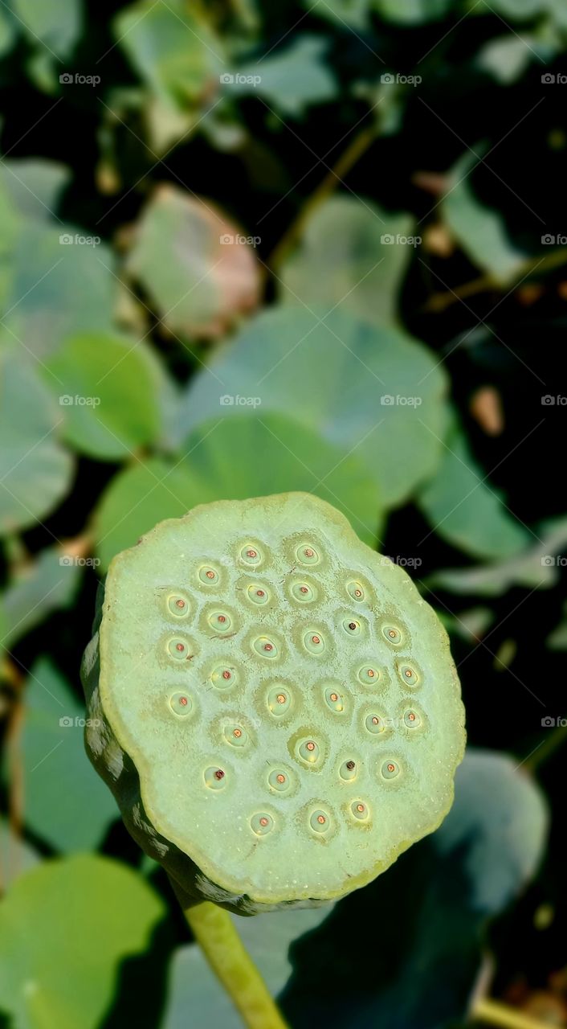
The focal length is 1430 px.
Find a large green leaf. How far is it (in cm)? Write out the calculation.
Pixel: (235, 478)
Endpoints: (102, 499), (359, 462)
Size in pixels = √((359 − 102)² + (499 − 462)²) = 260 px
True size ≈ 30.8 cm
Distance from the camera = focal length × true size ÷ size in pixels = 1430 × 30.8 ÷ 260 = 169.4 cm
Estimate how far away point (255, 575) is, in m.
1.080
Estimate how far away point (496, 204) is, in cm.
207.3
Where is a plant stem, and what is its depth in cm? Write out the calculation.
Pixel: (323, 193)
Endpoints: (268, 265), (374, 125)
Size in pixels = √((374 − 268)² + (265 − 125)²) = 176 px
True size ≈ 26.2 cm
Distance from the camera = focal length × true size ÷ size in pixels = 1430 × 26.2 ÷ 176 = 212.9 cm
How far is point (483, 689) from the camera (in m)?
1.907
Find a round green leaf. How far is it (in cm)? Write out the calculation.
Pixel: (334, 389)
Endpoints: (221, 354), (442, 424)
Size in pixels = √((442 − 221)² + (424 − 354)²) = 232 px
True size ≈ 31.1 cm
Distance from the camera = focal length × true size ÷ size in pixels = 1430 × 31.1 ÷ 232 = 191.7 cm
